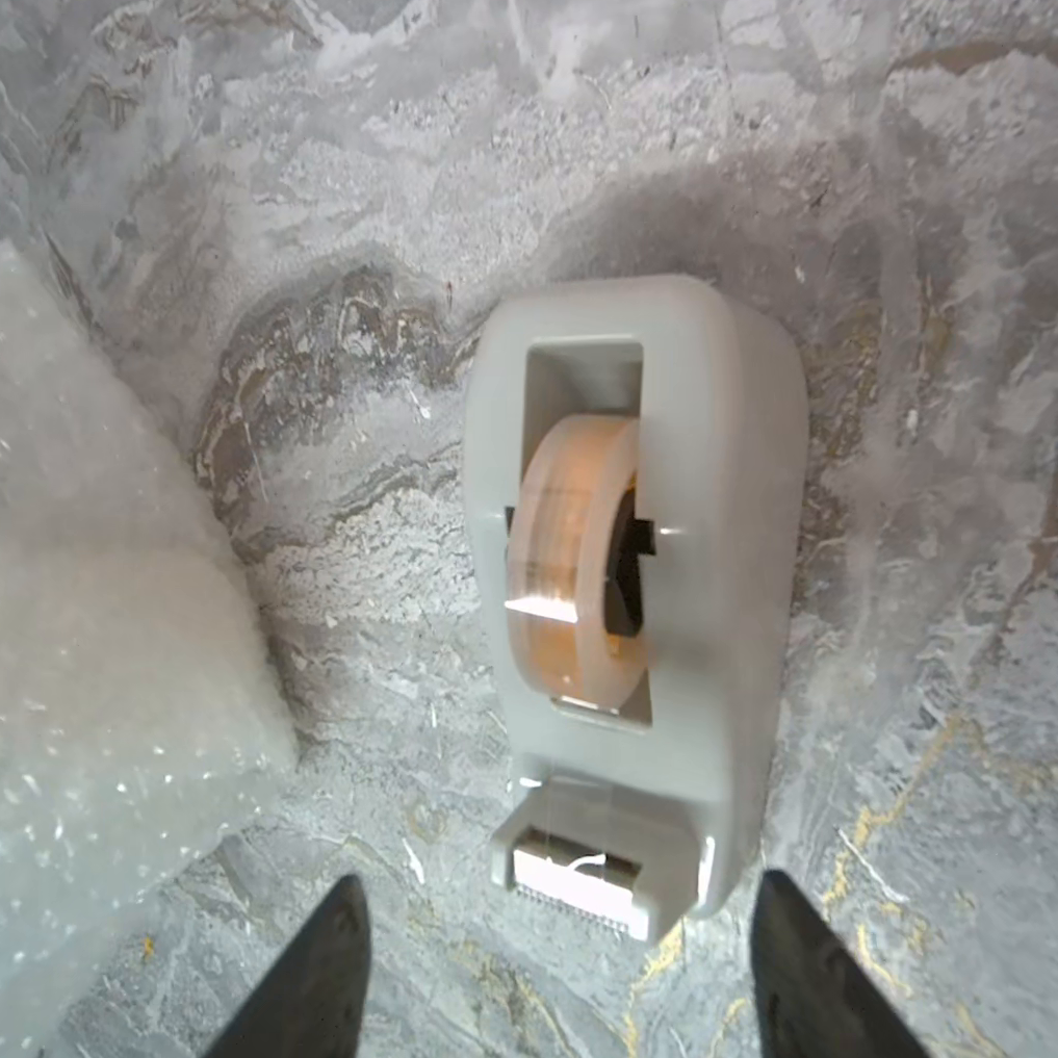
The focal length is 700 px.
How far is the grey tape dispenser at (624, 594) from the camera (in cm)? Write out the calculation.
Actual size ≈ 10.9 cm
Opposite edges: (603, 921), (645, 277)
Size in the image = √((645 − 603)² + (921 − 277)²) = 645 px
Distance = focal length × actual size ÷ size in the image = 700 × 10.9 ÷ 645 = 11.8 cm
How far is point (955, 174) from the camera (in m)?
0.138
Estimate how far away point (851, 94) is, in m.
0.146
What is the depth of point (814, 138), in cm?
15.0
